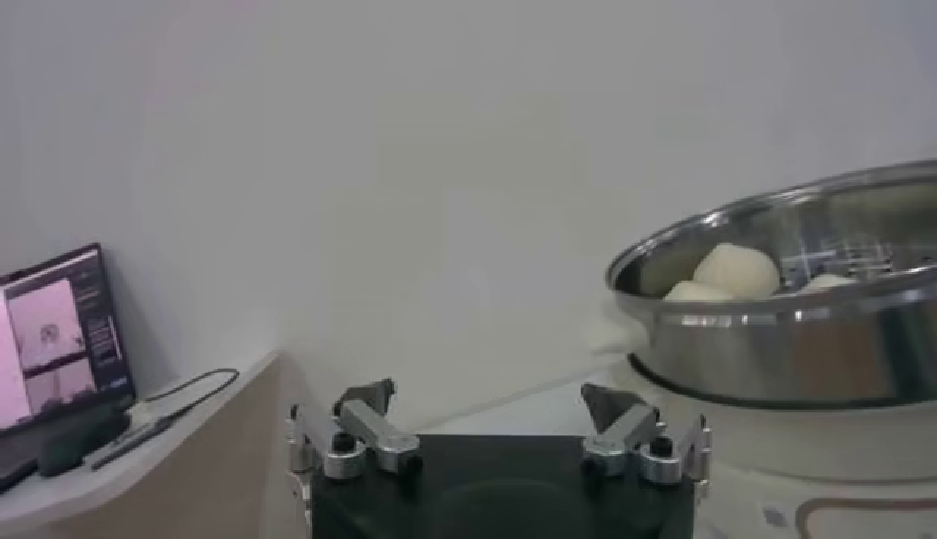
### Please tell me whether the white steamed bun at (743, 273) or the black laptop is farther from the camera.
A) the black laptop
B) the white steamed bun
A

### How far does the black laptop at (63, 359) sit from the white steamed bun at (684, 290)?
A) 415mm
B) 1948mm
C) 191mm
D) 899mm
D

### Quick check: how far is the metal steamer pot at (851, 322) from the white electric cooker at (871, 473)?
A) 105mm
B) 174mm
A

